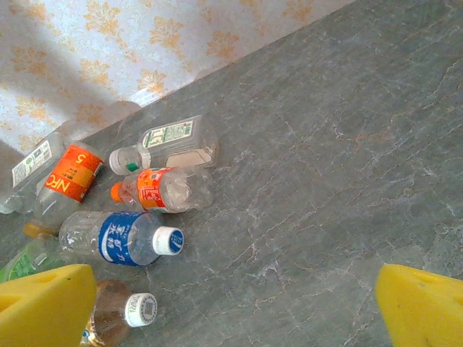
**If a printed copy of the photo were rotated by 180 degrees twice, where would the white cap at (140, 311) be, right or left?**
left

**Trimming the image upward from its lower edge, which of the blue-labelled bottle at (132, 238) or the white cap at (140, 311) is the first to be trimmed off?**
the white cap

